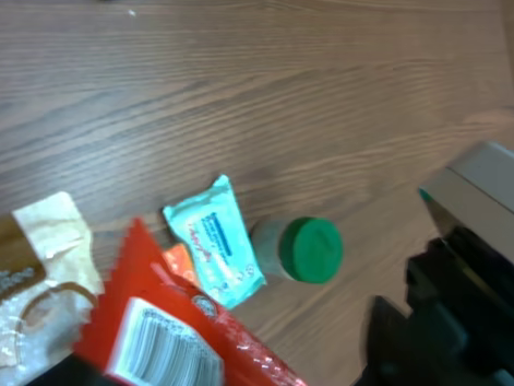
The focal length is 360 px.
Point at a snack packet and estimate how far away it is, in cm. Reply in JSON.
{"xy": [205, 221], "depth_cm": 35.5}
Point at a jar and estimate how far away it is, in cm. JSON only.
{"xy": [298, 243], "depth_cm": 34.0}
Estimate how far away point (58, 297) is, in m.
0.281
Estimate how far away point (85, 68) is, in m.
0.326
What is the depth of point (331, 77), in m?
0.492
